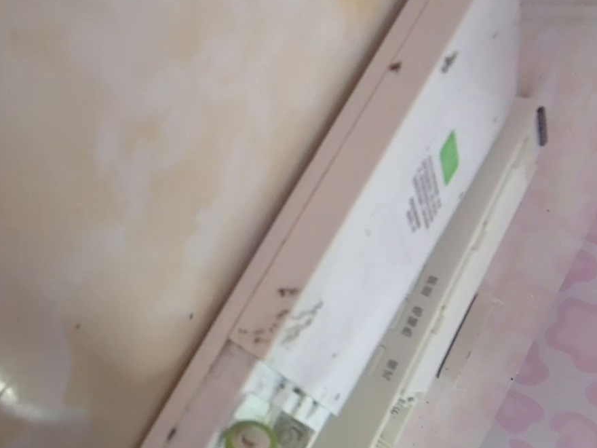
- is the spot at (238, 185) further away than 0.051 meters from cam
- Yep
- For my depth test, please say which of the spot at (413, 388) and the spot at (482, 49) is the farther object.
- The spot at (413, 388)
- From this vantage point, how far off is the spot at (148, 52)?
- About 0.07 meters
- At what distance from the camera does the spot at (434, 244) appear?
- About 0.15 meters
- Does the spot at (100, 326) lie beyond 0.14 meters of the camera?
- Nope
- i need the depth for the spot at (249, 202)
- About 0.10 meters
